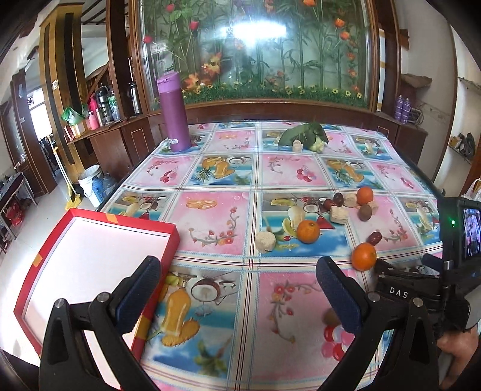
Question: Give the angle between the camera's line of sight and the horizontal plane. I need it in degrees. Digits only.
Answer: 38

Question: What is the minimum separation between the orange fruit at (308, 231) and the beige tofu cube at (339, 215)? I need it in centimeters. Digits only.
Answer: 3.7

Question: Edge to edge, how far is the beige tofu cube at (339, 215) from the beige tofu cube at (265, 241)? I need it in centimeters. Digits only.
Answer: 8.9

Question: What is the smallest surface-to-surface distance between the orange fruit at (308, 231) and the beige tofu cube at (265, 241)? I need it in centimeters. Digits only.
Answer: 3.0

